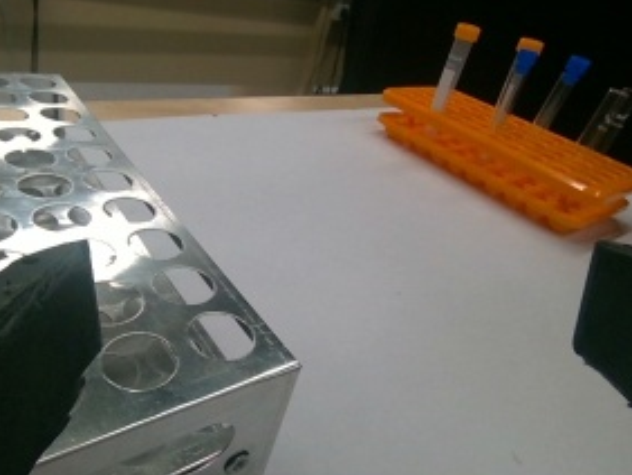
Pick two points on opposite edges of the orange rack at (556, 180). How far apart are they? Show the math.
Actual size ≈ 23.5 cm
Edges: (395, 112), (619, 210)
Size in pixels = sqrt((619 - 395)^2 + (210 - 112)^2) = 244 px
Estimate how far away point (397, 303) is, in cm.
29.0
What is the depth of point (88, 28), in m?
1.446
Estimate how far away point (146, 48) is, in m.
1.579
